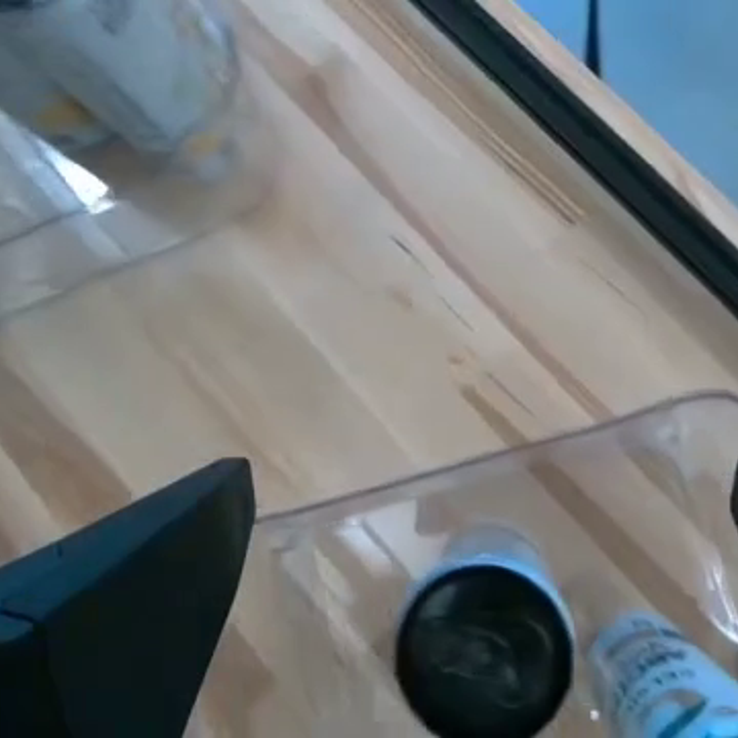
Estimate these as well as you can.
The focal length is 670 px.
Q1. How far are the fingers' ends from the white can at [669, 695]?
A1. 16.5 cm

